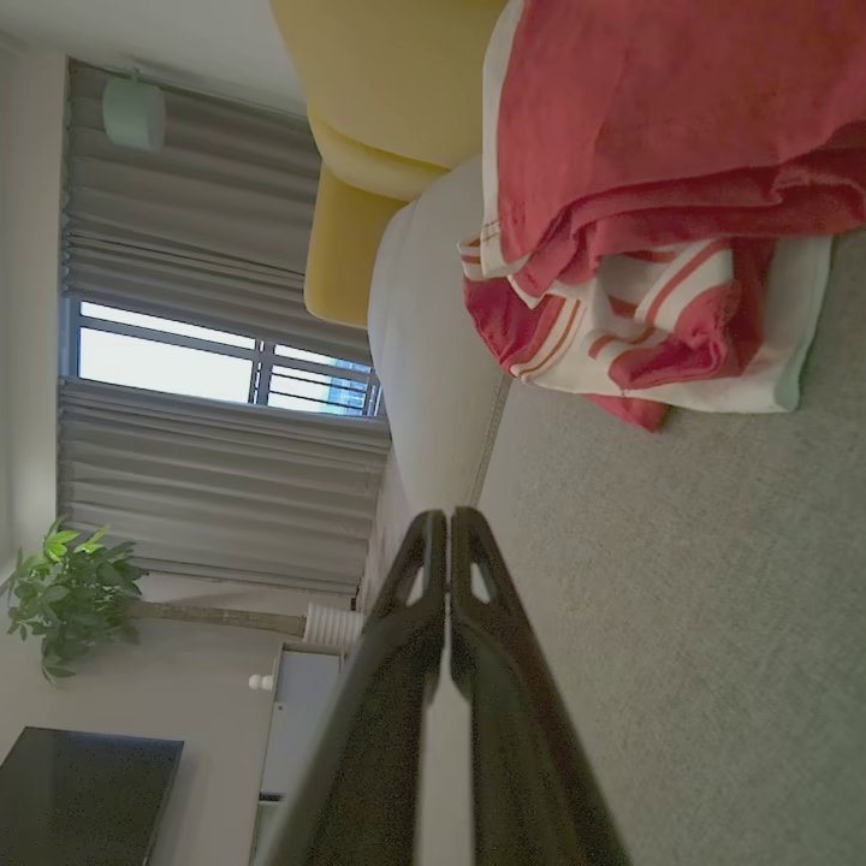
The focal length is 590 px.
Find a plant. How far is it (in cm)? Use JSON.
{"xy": [75, 591], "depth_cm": 310.7}
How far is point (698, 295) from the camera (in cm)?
15.7
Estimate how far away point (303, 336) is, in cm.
361.8
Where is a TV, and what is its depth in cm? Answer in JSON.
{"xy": [70, 807], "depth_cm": 239.1}
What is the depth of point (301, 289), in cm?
351.6
